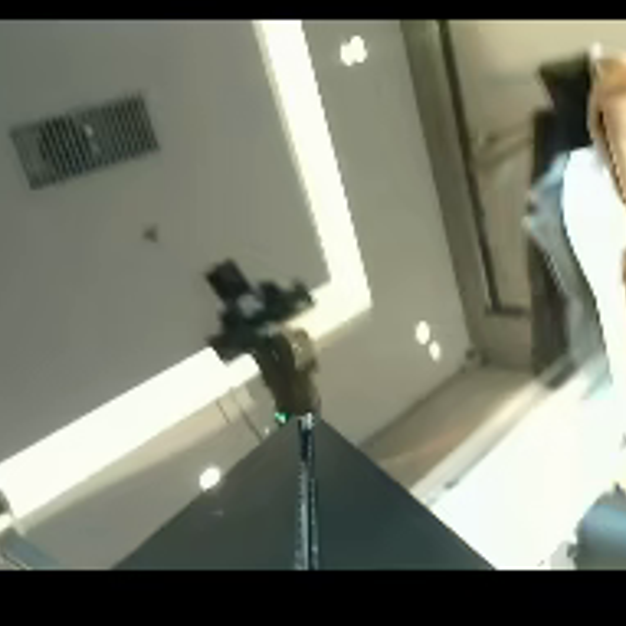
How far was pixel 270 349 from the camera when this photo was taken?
47.7cm

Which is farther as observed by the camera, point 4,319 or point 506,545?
point 506,545

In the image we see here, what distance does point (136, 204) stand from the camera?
0.41 metres

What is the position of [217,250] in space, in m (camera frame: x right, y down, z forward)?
(-0.054, -0.036, 0.449)

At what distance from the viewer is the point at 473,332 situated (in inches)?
24.12

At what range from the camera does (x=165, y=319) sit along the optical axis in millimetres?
429

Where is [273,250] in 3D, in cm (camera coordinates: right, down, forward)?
(-2.4, -3.8, 47.5)

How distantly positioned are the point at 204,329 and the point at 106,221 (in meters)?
0.09

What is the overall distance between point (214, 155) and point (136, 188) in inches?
2.15

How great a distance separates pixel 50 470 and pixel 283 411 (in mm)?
150

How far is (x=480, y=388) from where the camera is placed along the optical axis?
0.62 metres

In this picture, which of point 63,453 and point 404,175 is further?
point 404,175

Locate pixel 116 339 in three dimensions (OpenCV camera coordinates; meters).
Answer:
(-0.103, 0.014, 0.409)

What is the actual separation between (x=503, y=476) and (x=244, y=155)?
1.157 ft

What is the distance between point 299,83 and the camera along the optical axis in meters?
0.48

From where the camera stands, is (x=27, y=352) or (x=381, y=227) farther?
(x=381, y=227)

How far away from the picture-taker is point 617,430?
30.06 inches

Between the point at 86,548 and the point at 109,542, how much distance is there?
1.3 cm

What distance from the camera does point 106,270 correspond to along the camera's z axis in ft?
1.32

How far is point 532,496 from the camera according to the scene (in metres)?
0.68

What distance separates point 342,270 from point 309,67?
13.0 centimetres
